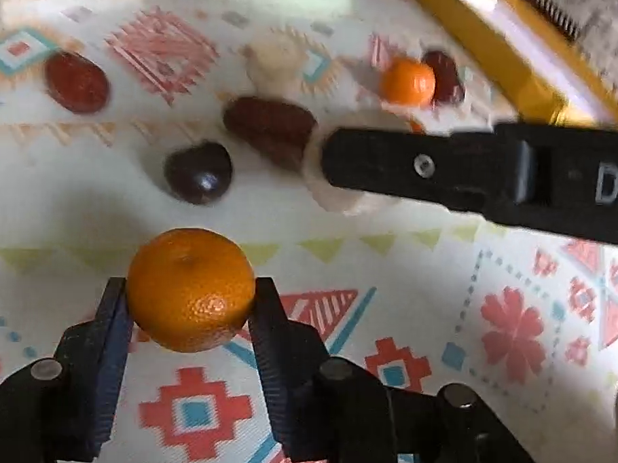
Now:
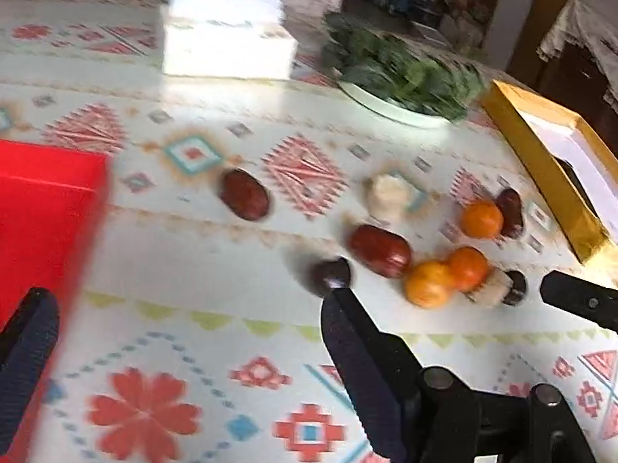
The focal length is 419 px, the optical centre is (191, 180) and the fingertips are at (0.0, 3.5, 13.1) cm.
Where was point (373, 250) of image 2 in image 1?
[261, 128]
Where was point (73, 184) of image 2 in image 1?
out of view
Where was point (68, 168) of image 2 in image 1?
out of view
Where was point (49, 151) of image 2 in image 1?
out of view
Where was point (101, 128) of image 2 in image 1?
out of view
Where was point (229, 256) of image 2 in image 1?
[54, 164]
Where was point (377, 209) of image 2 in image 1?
[262, 79]
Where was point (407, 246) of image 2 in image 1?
[309, 119]
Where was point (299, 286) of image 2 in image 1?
[153, 189]
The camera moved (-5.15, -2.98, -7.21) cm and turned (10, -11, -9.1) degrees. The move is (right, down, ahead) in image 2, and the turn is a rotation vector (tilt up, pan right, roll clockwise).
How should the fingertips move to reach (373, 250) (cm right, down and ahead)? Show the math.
In image 1: (261, 128)
Lens distortion: too large to triangulate
Depth by eye ≈ 25.2 cm
Right of the camera ≈ 11.9 cm
Down from the camera ≈ 4.5 cm
Offset = (right, down, depth) - fingertips = (11.9, 4.5, 25.2) - (0.0, 3.5, 13.1) = (11.9, 1.0, 12.1) cm
Between the fingers? no
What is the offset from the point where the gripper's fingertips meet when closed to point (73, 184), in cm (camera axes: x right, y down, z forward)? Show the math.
In image 1: out of view, so can't triangulate
Depth by eye ≈ 28.9 cm
Right of the camera ≈ -8.3 cm
Down from the camera ≈ 0.2 cm
Offset = (right, down, depth) - fingertips = (-8.3, 0.2, 28.9) - (0.0, 3.5, 13.1) = (-8.3, -3.3, 15.8) cm
Between the fingers? no
